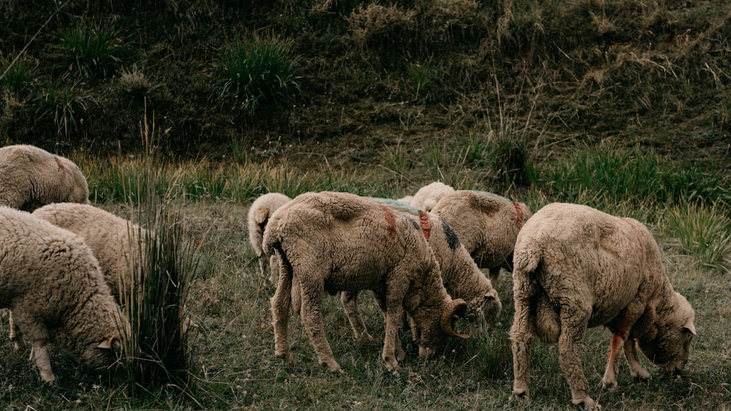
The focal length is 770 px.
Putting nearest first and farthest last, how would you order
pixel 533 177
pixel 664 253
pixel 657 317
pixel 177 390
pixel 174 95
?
pixel 177 390 → pixel 657 317 → pixel 664 253 → pixel 533 177 → pixel 174 95

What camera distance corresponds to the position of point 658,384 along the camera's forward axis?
685cm

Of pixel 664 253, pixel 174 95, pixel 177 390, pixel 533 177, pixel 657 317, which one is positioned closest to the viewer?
pixel 177 390

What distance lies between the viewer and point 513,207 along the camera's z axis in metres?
8.62

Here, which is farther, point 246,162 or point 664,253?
point 246,162

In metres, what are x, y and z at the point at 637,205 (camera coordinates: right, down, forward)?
(4.26, 0.00, 12.02)

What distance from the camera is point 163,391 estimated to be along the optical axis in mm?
5531

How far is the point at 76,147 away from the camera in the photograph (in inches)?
555

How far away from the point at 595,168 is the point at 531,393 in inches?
277

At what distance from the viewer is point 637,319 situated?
6.65m

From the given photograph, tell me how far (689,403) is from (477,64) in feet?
33.9

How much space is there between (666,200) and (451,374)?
7215mm

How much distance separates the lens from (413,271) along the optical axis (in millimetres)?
6812

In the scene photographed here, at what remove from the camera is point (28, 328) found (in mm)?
5582

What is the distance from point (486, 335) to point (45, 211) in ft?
13.0

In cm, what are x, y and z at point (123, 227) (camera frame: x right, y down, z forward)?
(-209, 19, 664)

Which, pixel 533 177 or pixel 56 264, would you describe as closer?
pixel 56 264

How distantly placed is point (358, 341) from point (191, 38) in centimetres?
1053

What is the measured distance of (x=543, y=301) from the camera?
596 cm

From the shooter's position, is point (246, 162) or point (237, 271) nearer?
point (237, 271)

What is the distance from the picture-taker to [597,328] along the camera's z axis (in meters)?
7.94

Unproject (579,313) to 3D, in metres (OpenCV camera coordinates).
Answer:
(1.61, 0.82, 5.81)

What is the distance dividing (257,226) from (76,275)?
8.68 feet
